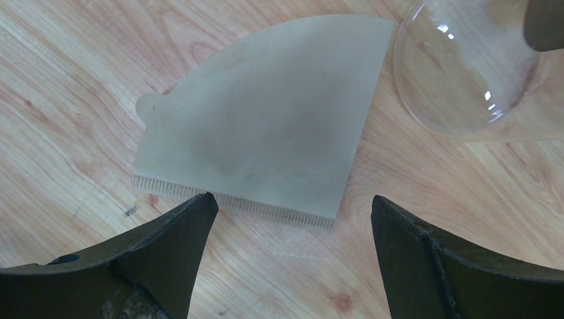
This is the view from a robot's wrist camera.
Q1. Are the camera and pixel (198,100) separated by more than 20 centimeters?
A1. no

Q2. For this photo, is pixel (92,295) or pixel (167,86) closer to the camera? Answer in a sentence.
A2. Depth-wise, of pixel (92,295) and pixel (167,86), the nearer is pixel (92,295).

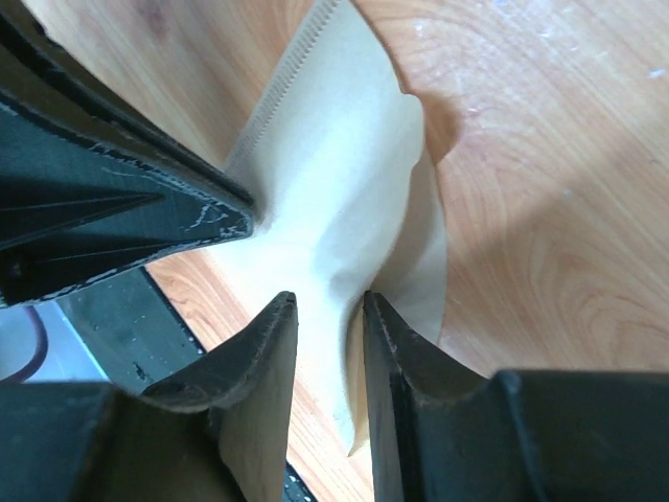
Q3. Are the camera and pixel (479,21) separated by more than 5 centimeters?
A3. yes

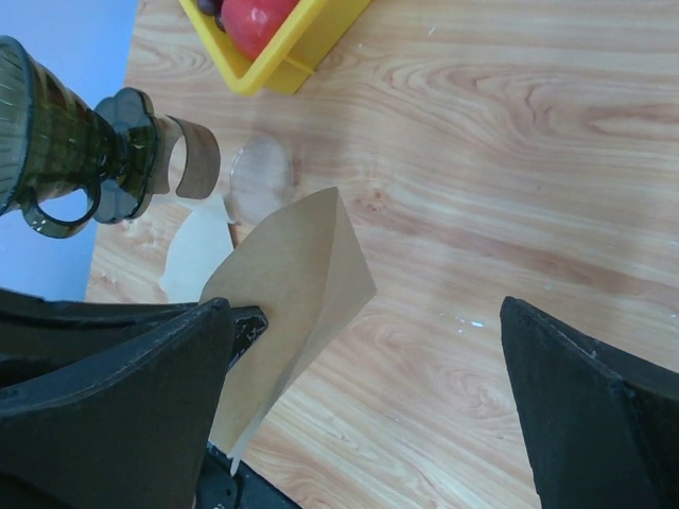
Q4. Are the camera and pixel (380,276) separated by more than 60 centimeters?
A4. no

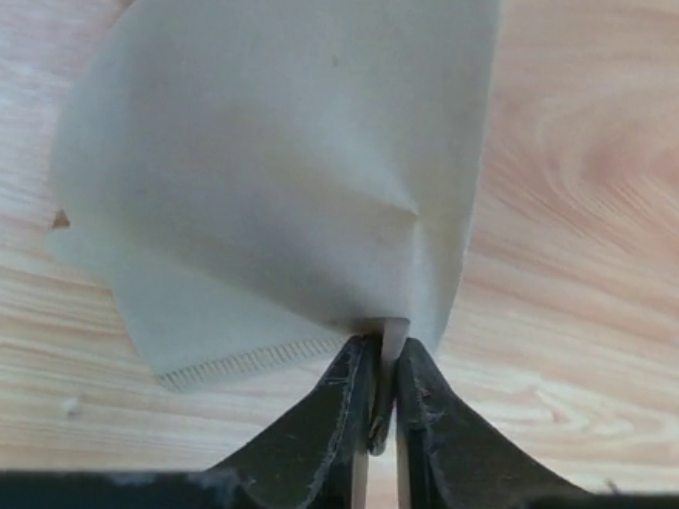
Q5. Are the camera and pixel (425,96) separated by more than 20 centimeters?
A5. no

